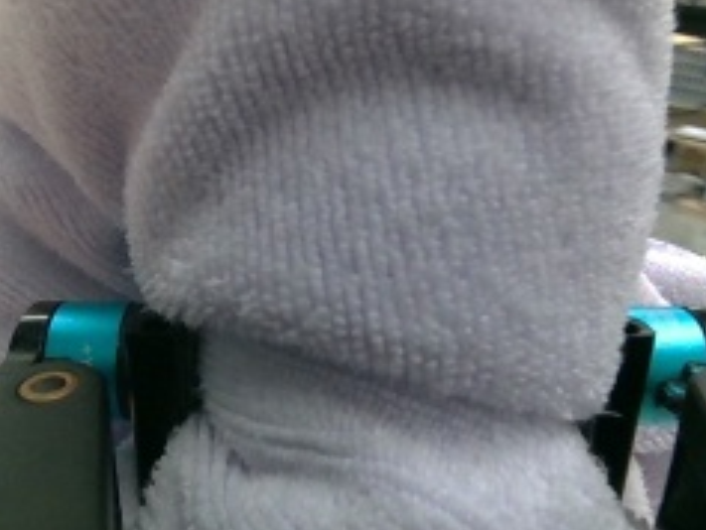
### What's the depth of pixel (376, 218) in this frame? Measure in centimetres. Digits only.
6.4

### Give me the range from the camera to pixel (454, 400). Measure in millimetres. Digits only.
66

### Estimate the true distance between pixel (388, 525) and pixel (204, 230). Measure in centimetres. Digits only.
3.5

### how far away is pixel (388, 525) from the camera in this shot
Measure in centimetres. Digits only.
6.2

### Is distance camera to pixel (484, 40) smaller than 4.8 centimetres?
No

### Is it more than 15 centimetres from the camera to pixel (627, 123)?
No

